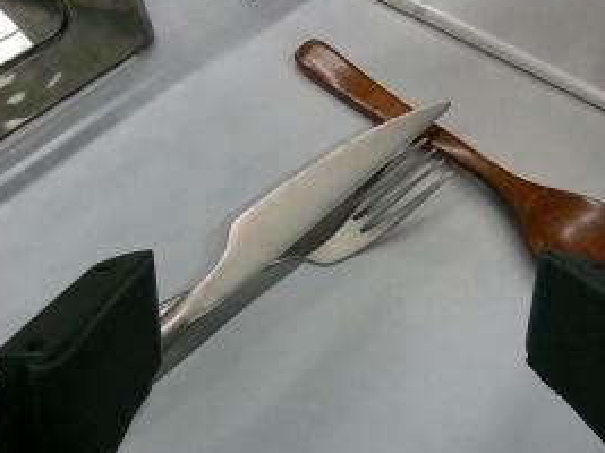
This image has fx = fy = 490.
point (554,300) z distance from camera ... 3.4 inches
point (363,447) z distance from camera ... 6.5 inches
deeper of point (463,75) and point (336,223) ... Point (463,75)
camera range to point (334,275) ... 7.4 inches
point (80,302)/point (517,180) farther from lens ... Point (517,180)
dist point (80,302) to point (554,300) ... 3.2 inches
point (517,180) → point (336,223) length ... 2.9 inches
